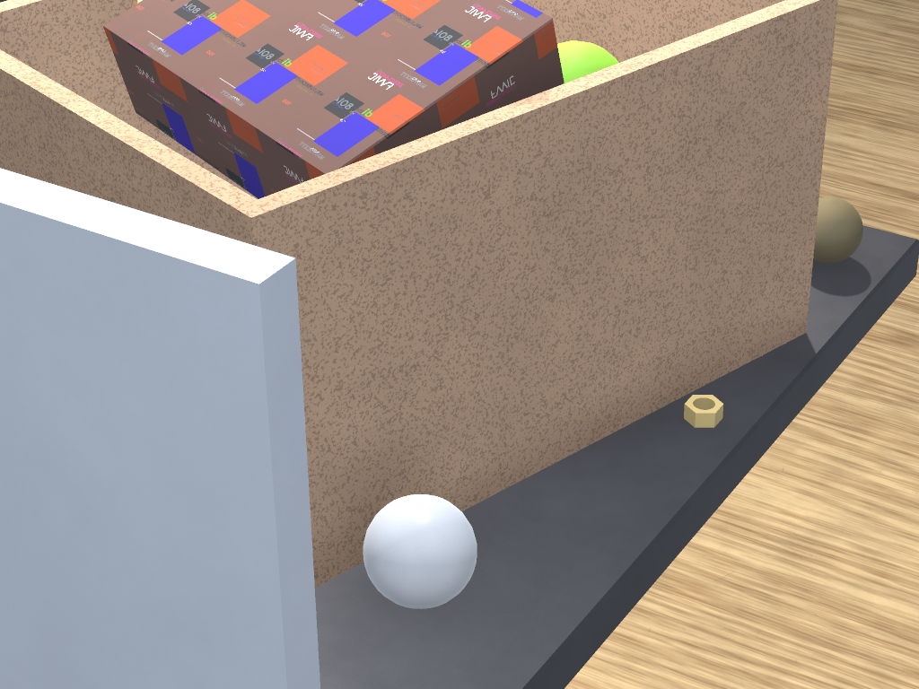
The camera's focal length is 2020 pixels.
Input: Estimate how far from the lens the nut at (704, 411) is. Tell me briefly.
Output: Approximately 113.9cm.
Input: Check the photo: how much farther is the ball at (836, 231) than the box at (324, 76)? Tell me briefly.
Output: About 26.0cm.
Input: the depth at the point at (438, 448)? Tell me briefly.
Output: That's 104.3cm.
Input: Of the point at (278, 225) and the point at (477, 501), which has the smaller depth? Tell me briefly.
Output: Going with the point at (278, 225).
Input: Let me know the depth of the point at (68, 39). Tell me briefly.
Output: It's 113.9cm away.
